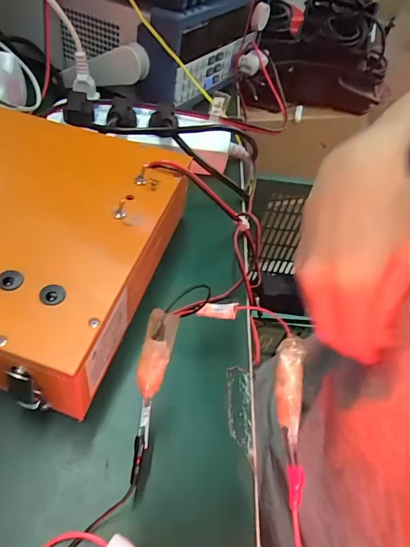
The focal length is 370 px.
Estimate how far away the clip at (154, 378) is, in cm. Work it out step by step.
Endpoints: (175, 314), (142, 449)
Physical span ≈ 6.8 cm
Span in pixels = sqrt((175 - 142)^2 + (449 - 314)^2) = 139 px
Depth = focal length * physical span / span in pixels = 370 * 6.8 / 139 = 18.1 cm
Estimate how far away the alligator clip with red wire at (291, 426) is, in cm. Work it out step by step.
Endpoints: (296, 336), (290, 509)
Physical span ≈ 9.0 cm
Span in pixels = sqrt((296 - 290)^2 + (509 - 336)^2) = 173 px
Depth = focal length * physical span / span in pixels = 370 * 9.0 / 173 = 19.2 cm
